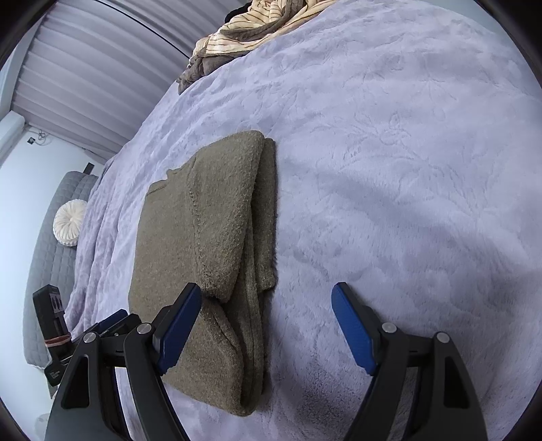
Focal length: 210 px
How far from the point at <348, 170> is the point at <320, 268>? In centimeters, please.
about 7.0 centimeters
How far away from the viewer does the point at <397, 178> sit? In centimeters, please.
about 10.5 centimeters
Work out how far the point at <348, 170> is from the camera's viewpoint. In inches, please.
about 5.2 inches
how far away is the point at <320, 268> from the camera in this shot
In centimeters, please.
about 12.7 centimeters
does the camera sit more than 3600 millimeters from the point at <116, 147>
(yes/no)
no
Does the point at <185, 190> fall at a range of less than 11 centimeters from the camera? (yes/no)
no
